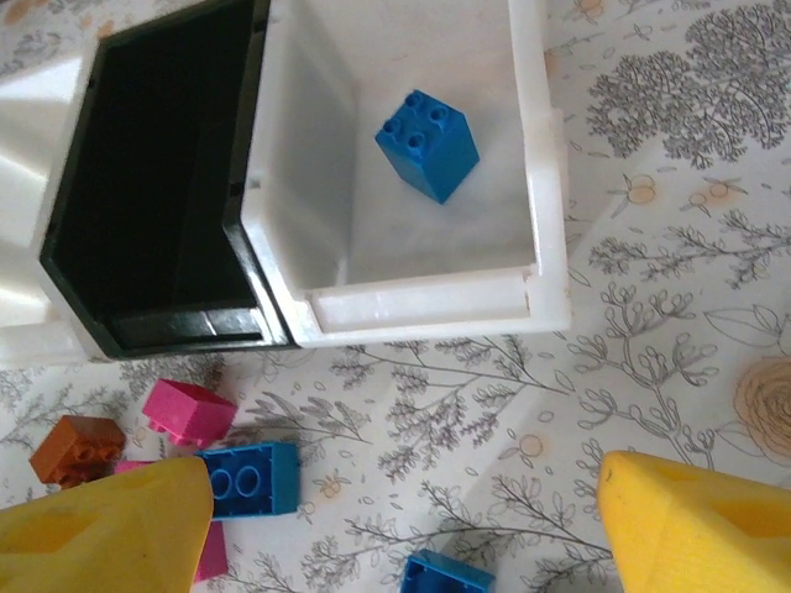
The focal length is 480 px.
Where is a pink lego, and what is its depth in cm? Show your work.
Position in the image: (195, 416)
Endpoints: (150, 396), (225, 434)
Apparent size = √((225 − 150)² + (434 − 396)²) = 84 px
Real size ≈ 4.2 cm
Distance from the camera = focal length × real size / apparent size = 480 × 4.2 / 84 = 24.0 cm
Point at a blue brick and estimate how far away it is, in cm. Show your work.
Position in the image: (433, 573)
Endpoints: (406, 571), (482, 571)
Apparent size = 482 − 406 = 76 px
Real size ≈ 3.0 cm
Distance from the camera = focal length × real size / apparent size = 480 × 3.0 / 76 = 18.9 cm
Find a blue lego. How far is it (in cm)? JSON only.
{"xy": [427, 142], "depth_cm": 21.6}
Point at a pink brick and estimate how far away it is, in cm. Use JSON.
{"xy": [213, 565], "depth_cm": 22.8}
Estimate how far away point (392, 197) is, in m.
0.262
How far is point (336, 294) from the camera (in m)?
0.205
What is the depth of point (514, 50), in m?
0.175
